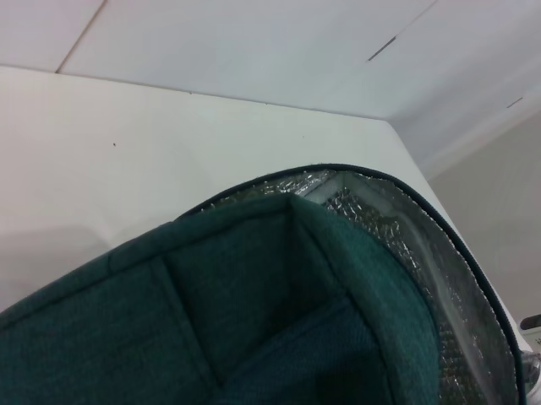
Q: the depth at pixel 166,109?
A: 49.2 centimetres
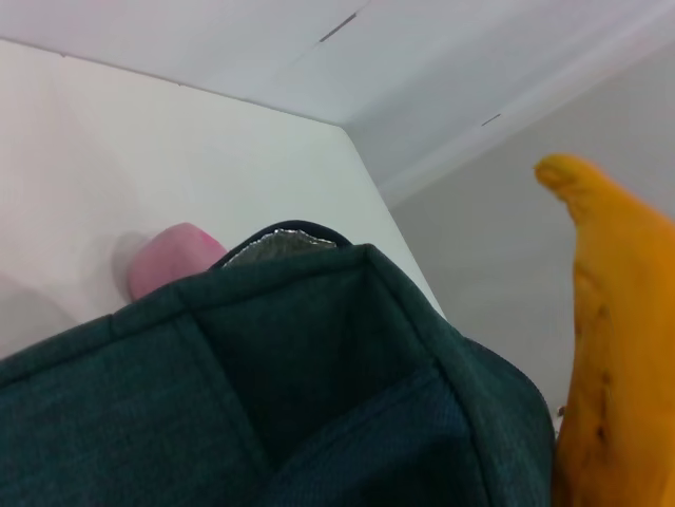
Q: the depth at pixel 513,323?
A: 155.6 centimetres
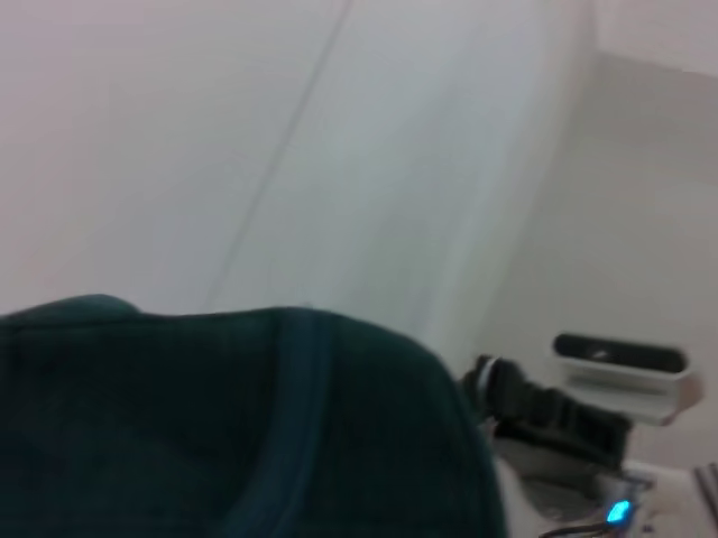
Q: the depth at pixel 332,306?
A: 94.4 centimetres
